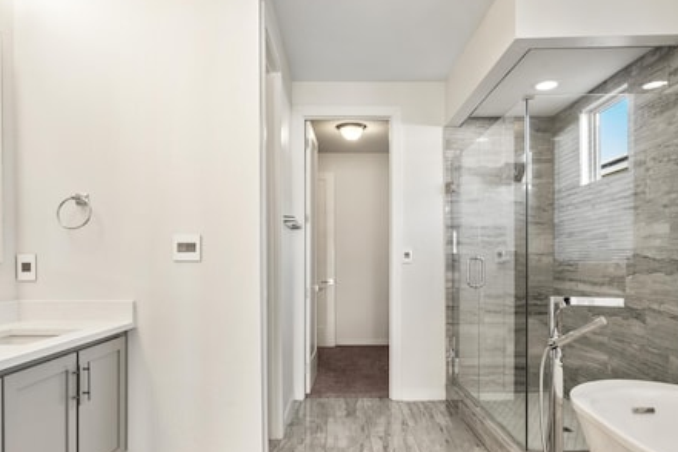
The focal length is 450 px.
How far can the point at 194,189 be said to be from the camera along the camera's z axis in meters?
2.11

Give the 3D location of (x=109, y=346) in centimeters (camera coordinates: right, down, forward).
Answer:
(-98, 52, 190)

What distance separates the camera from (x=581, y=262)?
9.16ft

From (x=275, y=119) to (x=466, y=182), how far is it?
1.48 m

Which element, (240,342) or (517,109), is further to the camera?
(517,109)

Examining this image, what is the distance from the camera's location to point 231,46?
2155mm

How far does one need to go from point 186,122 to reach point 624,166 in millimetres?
2444

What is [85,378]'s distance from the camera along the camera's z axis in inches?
67.7

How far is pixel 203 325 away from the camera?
205 cm

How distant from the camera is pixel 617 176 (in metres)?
2.70

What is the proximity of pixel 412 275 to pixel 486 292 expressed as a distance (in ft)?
2.17

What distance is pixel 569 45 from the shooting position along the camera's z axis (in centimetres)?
234

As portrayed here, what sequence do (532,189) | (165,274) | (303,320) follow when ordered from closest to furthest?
(165,274) → (532,189) → (303,320)

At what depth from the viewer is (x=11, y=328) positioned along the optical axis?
189 cm

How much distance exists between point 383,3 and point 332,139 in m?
2.73

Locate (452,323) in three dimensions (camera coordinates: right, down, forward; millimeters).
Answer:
(904, 782, 3510)

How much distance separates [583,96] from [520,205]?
2.38 ft

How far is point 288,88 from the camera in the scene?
3.39m

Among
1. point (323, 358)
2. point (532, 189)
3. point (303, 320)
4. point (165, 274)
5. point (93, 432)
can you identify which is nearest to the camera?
point (93, 432)

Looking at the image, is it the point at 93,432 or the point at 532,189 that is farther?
the point at 532,189

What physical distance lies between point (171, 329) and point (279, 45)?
185cm

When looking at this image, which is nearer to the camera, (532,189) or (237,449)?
(237,449)

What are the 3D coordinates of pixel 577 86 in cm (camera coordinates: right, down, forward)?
(137, -79, 264)
